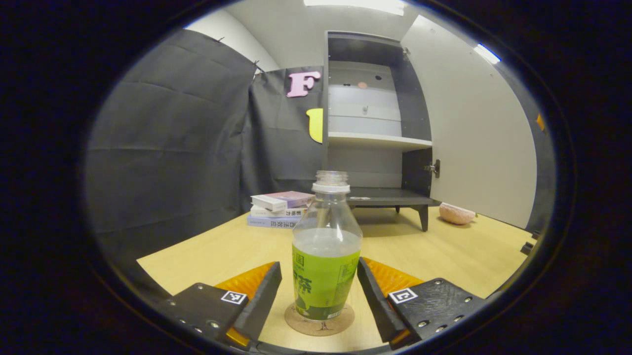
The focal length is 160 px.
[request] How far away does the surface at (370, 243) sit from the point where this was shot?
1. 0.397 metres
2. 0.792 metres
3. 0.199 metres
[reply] 1
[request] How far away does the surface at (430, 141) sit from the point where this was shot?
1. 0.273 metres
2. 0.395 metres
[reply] 2
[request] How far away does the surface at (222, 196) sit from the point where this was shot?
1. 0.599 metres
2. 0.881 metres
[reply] 2
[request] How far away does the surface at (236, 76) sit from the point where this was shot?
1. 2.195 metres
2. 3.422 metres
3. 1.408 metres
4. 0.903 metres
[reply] 4
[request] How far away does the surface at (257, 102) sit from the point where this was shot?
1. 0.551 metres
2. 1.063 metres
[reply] 2
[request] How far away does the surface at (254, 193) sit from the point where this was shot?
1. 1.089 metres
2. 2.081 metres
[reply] 1
